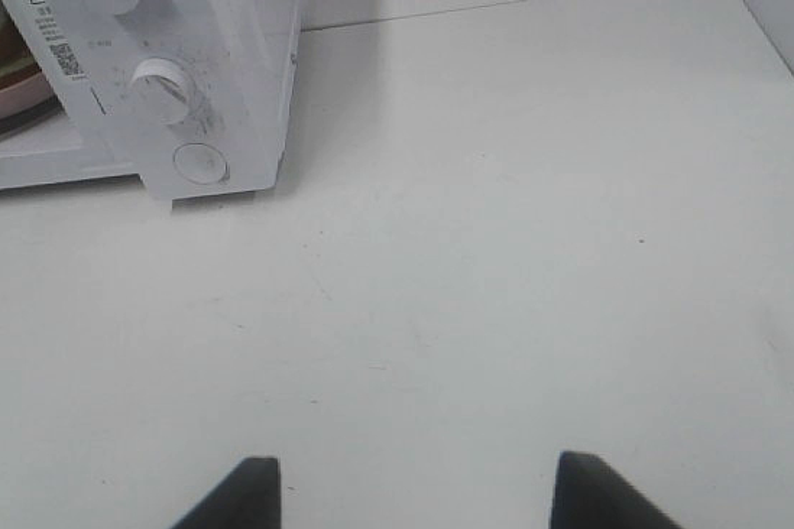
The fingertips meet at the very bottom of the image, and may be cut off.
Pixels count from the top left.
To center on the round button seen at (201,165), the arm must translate left.
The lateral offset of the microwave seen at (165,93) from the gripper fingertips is 14.5 cm to the left.
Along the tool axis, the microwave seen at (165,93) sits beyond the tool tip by 36.8 cm.
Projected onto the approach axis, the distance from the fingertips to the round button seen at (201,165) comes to 41.6 cm.
